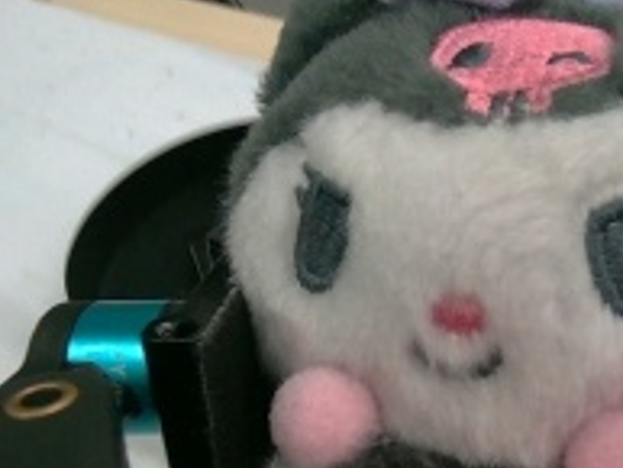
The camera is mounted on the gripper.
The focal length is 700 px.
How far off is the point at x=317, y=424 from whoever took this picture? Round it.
Its depth is about 7 cm.

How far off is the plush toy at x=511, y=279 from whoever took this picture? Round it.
Its depth is about 7 cm.

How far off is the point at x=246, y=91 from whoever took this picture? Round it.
Its depth is about 46 cm.

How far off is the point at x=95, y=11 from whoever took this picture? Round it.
Its depth is about 59 cm.

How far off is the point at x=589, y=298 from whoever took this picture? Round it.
Its depth is about 6 cm.

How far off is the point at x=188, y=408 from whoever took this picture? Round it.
Its depth is about 8 cm.

